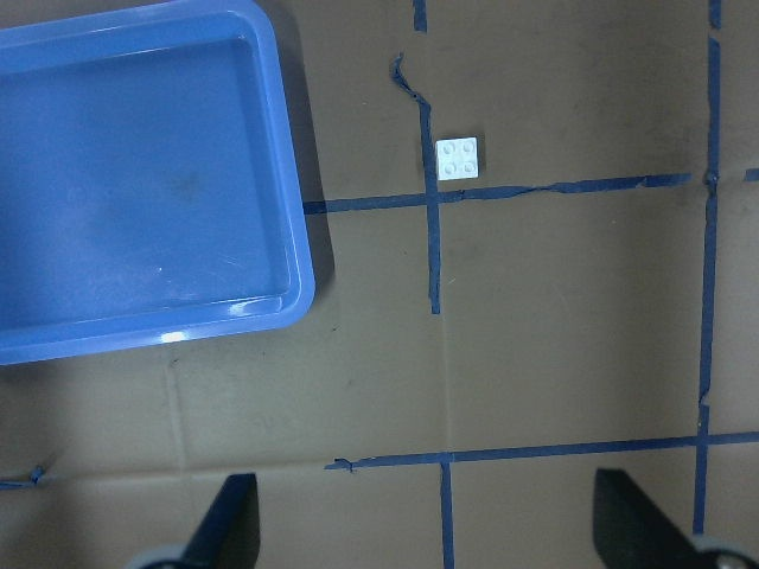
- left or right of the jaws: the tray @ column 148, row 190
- Left.
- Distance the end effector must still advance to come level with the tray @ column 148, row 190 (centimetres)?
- 32.4 cm.
